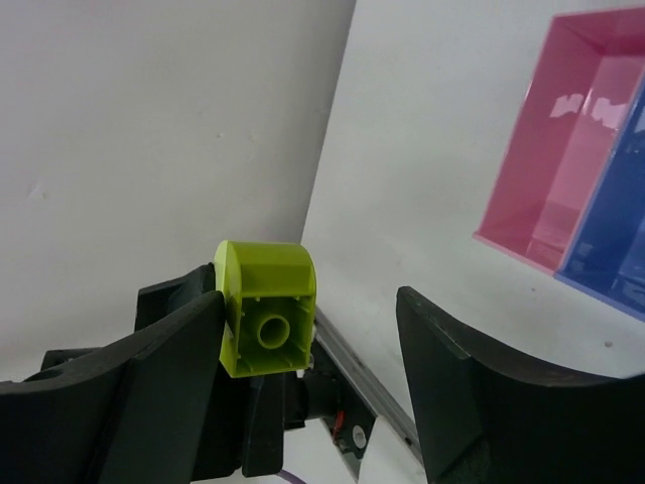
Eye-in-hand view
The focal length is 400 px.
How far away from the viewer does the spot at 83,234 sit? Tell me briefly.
About 65.7 centimetres.
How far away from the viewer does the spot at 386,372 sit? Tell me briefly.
About 52.6 centimetres.
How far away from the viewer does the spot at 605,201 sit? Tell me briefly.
About 25.1 centimetres.
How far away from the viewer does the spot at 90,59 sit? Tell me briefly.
About 57.5 centimetres.
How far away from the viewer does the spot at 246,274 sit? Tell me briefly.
About 14.2 centimetres.
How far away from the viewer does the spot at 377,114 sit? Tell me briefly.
About 56.7 centimetres.
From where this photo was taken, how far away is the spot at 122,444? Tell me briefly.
7.4 centimetres or so.
